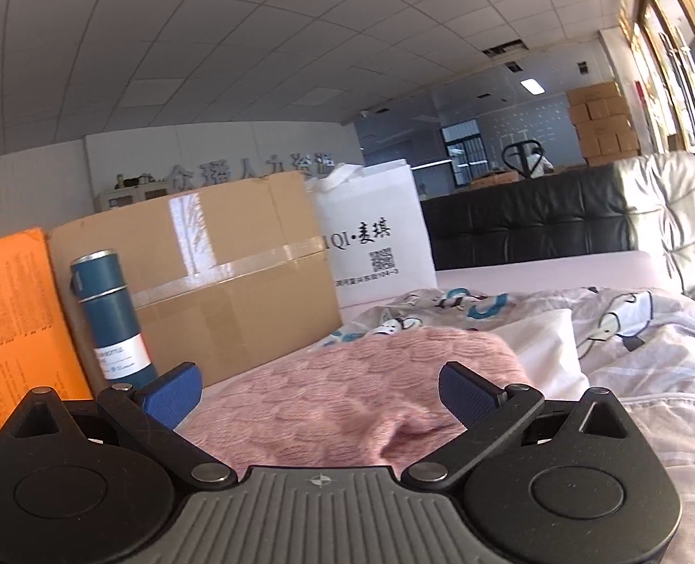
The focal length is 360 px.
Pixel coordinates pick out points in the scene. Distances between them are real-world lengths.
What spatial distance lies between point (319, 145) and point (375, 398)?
5.82 m

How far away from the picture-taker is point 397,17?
2761mm

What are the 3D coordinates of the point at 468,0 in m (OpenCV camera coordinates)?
(1.176, -2.556, 2.521)

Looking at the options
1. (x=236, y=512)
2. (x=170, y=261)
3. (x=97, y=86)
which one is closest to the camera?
(x=236, y=512)

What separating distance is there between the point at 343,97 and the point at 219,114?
174.1 centimetres

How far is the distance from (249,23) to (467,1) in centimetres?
197.7

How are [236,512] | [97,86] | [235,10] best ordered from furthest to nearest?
1. [97,86]
2. [235,10]
3. [236,512]

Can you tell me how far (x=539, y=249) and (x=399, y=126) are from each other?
17.446 feet

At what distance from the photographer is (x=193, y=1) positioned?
1804 millimetres

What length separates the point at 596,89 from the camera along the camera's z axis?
257.1 cm

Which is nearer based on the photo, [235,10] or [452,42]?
[235,10]

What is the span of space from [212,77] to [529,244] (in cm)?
326.2

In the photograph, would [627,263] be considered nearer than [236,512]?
No

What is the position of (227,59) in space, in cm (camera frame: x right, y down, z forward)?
(-107.0, -205.9, 283.3)

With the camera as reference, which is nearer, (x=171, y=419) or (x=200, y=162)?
(x=171, y=419)

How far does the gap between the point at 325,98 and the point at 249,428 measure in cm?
510.7

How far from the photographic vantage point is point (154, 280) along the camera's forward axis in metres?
0.46

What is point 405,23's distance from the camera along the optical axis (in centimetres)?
289.7

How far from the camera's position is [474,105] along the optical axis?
5.59 metres

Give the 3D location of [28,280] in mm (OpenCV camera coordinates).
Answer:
(-405, 0, 342)

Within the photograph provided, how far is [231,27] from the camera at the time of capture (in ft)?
7.63

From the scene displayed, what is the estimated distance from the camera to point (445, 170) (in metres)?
6.15

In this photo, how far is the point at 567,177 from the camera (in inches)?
51.71
